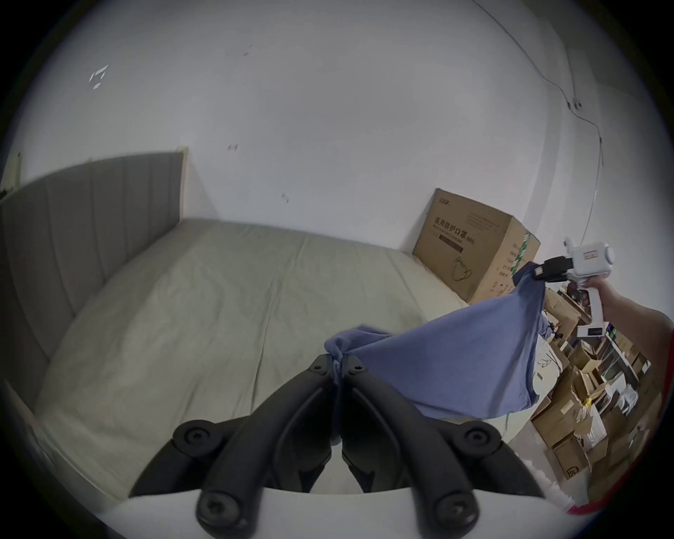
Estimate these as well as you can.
Input: What's the z-distance of the spot at 214,186 from the camera?
1) 149cm
2) 87cm
Output: 2) 87cm
Input: Camera distance of the spot at 268,338?
1) 28cm
2) 91cm
3) 61cm
4) 41cm
Output: 4) 41cm
Input: The spot at 327,276 and the spot at 434,230: which one is nearer to the camera?
1) the spot at 327,276
2) the spot at 434,230
Output: 1) the spot at 327,276
Input: Figure out whether the spot at 417,297 or the spot at 183,392 is nearer the camera.
1) the spot at 183,392
2) the spot at 417,297
Output: 1) the spot at 183,392
Input: Estimate the distance that separates the spot at 411,299 and the spot at 214,186.
1) 111cm
2) 241cm
Output: 1) 111cm
Input: How far does the camera sit from the spot at 411,299?
1) 40cm
2) 75cm
3) 264cm
4) 140cm
Output: 2) 75cm
Input: How far would I have to move to get from the spot at 434,230 to the spot at 327,276 in a straight line?
1) 40cm
2) 86cm
3) 58cm
4) 27cm
Output: 2) 86cm
